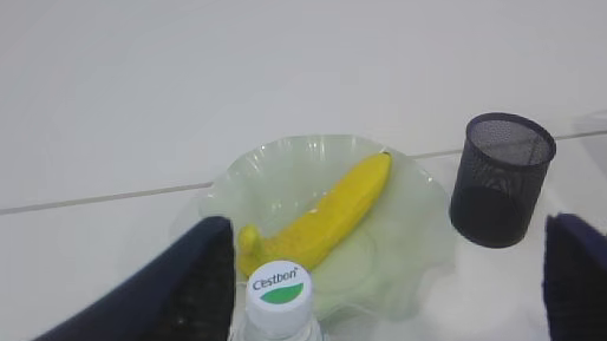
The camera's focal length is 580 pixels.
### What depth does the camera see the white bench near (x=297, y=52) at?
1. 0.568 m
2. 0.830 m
2

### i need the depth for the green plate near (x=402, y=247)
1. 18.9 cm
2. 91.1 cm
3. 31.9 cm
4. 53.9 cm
4

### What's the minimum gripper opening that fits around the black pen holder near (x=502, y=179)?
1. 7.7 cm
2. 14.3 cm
1

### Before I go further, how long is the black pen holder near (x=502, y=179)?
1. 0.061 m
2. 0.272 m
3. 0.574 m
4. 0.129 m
4

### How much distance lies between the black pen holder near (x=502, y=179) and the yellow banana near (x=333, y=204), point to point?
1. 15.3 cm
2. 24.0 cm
1

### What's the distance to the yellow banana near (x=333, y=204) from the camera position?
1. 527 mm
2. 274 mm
1

